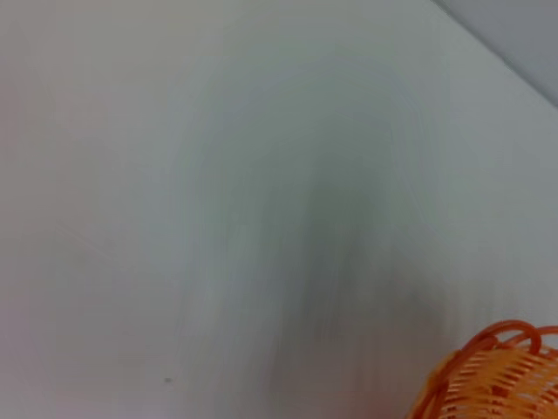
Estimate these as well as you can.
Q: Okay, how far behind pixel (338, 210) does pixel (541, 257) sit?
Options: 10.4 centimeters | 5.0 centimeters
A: 10.4 centimeters
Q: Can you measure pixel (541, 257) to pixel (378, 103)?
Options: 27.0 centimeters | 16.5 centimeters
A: 16.5 centimeters
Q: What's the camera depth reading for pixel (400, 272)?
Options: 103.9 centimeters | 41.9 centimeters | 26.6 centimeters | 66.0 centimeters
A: 26.6 centimeters
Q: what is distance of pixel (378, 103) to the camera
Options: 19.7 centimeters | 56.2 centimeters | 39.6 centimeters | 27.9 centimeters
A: 27.9 centimeters
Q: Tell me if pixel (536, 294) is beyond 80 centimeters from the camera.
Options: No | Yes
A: No
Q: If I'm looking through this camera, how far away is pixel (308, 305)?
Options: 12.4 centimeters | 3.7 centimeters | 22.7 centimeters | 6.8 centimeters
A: 22.7 centimeters
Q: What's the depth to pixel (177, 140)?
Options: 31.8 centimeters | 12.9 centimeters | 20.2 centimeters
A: 20.2 centimeters
